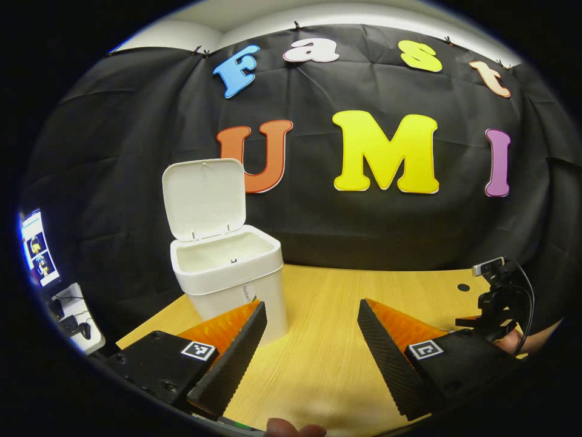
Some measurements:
Depth comparison of the surface at x=376, y=105 and the surface at x=377, y=316: the farther is the surface at x=376, y=105.
From where the picture was taken, the surface at x=362, y=119 is about 0.508 m away.
The estimated depth of the surface at x=255, y=203 from the camera is 0.699 m.
